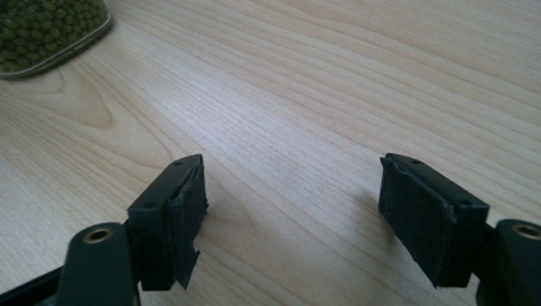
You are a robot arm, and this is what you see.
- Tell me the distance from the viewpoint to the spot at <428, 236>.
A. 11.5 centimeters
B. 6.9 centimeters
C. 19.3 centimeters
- B. 6.9 centimeters
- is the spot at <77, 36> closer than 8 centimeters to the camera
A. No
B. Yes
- A. No
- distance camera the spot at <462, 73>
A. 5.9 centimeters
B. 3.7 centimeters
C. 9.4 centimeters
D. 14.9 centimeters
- D. 14.9 centimeters
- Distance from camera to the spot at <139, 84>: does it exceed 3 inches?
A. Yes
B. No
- A. Yes
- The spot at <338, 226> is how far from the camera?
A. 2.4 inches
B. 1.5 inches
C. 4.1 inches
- C. 4.1 inches
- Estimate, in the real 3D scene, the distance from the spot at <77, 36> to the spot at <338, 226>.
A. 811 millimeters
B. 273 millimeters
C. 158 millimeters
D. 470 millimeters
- C. 158 millimeters
